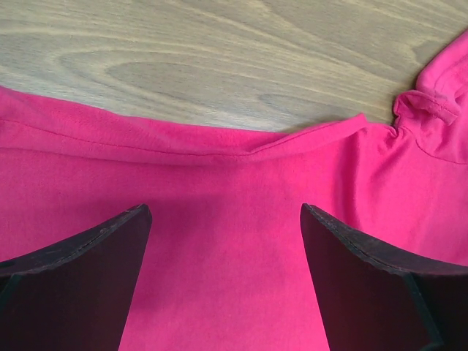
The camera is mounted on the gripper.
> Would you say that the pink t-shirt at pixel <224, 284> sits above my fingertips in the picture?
no
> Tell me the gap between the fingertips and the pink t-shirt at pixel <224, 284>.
7.3 cm
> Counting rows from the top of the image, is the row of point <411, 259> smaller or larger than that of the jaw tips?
larger
